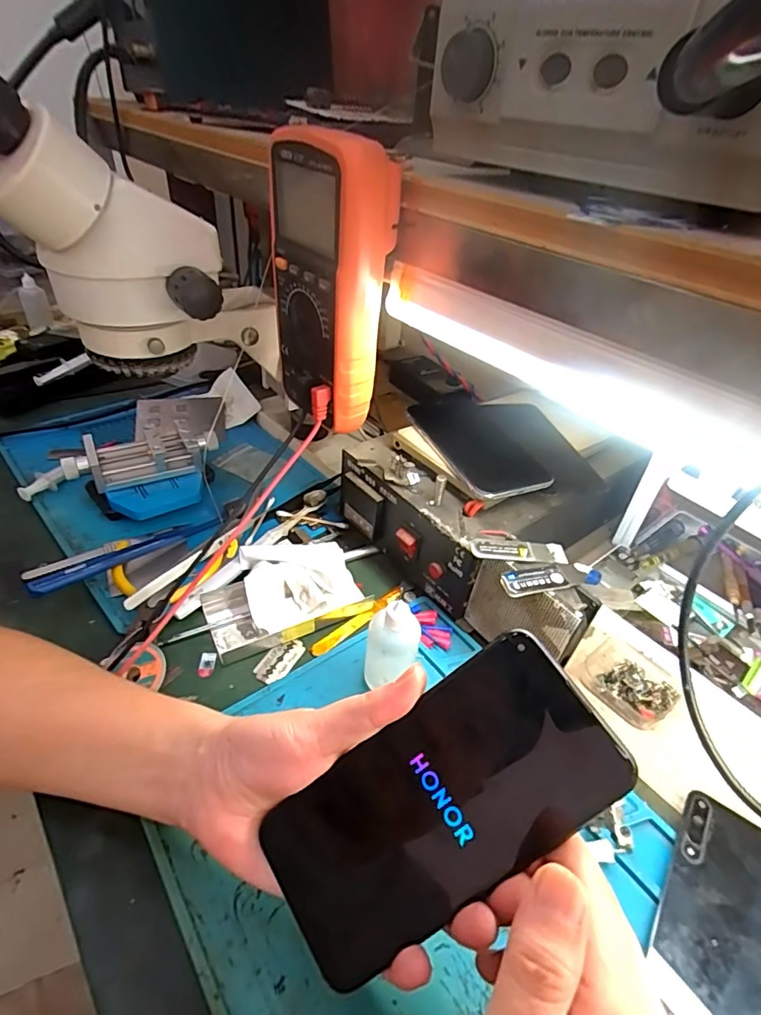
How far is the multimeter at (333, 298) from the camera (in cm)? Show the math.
Edge pixels: (333, 129), (333, 433)
Real size ≈ 20.9 cm
Size in pixels = 433 - 129 = 304 px
Focal length ≈ 510 px
Depth = focal length · real size / size in pixels = 510 · 20.9 / 304 = 35.1 cm
